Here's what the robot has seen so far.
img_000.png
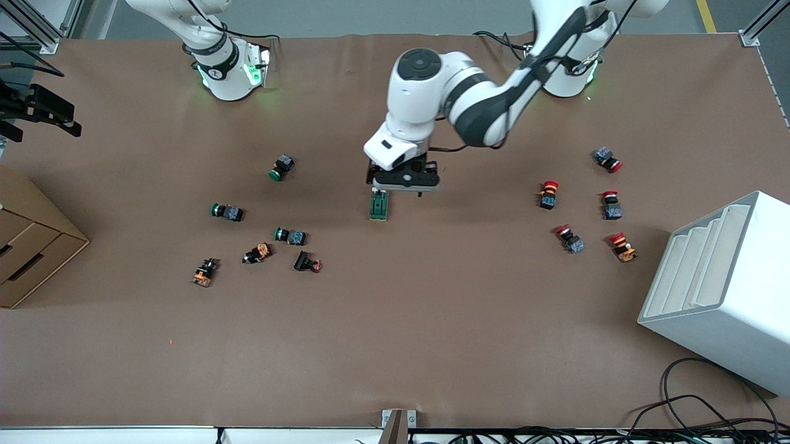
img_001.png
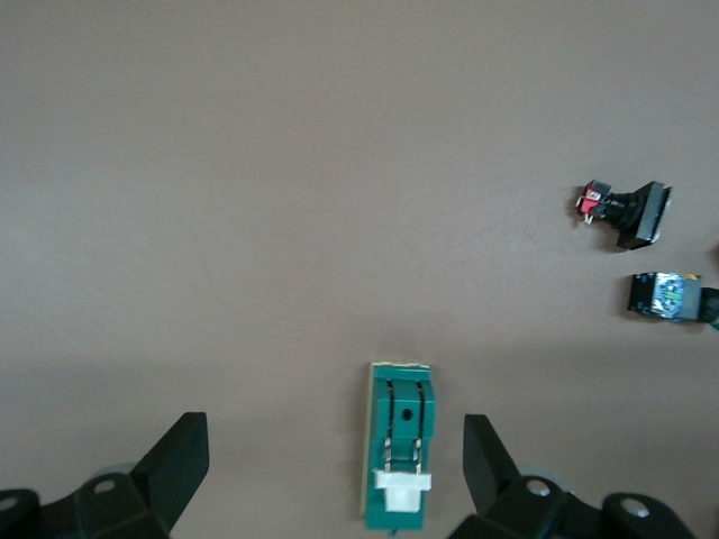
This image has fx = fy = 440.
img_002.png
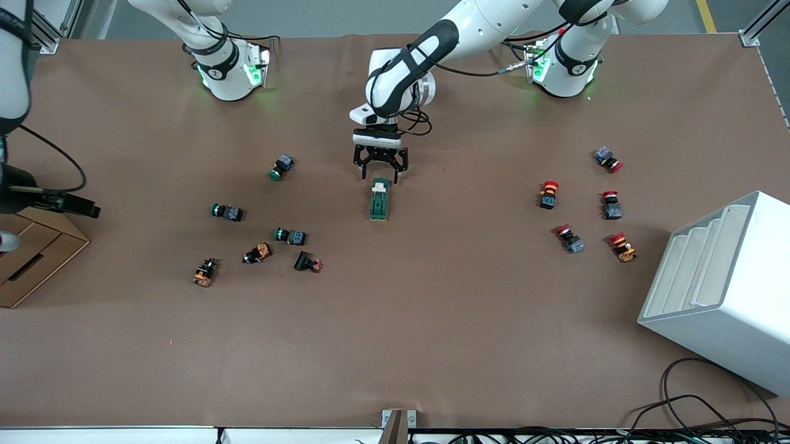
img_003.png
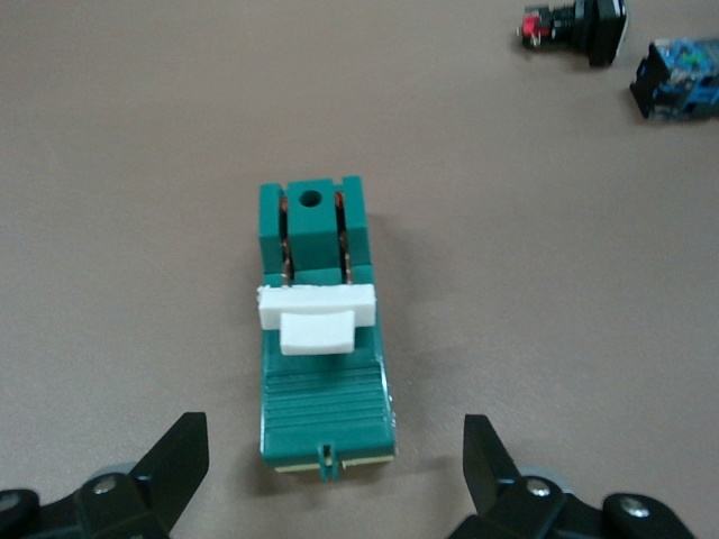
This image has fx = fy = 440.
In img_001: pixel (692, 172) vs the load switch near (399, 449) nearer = the load switch near (399, 449)
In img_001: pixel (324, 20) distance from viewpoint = 35.9 cm
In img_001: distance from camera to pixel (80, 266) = 33.2 cm
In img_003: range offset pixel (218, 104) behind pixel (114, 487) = 16.6 cm
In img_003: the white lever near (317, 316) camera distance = 13.8 cm
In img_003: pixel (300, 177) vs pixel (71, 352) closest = pixel (71, 352)
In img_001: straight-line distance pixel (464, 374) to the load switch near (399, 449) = 8.6 cm
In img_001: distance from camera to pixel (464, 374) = 35.7 cm
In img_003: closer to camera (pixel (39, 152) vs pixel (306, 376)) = pixel (306, 376)
